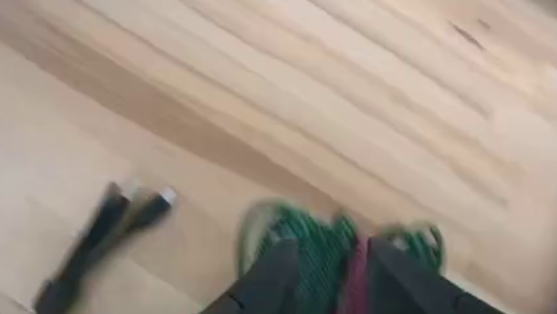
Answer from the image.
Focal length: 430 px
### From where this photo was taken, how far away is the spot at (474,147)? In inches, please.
11.3 in.

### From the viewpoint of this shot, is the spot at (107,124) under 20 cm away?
No.

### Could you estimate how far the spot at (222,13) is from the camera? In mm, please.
294 mm.

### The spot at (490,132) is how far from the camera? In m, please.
0.294 m.

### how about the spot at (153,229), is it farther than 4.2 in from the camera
Yes.

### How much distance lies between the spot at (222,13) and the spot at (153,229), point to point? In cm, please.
15.0 cm.

